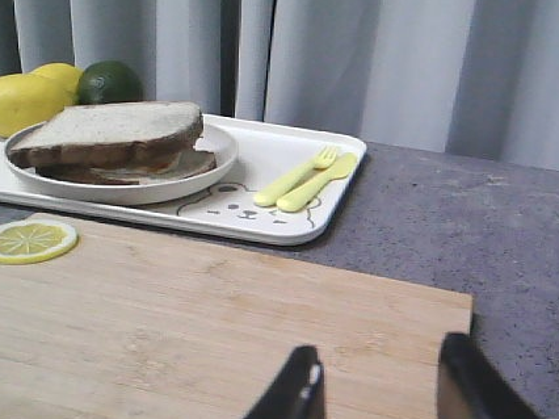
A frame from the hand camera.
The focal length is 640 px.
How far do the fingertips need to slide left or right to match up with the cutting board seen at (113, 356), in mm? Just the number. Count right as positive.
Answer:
-142
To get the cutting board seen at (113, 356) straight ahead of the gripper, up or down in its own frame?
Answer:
down
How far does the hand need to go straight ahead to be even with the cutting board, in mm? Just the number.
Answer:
196
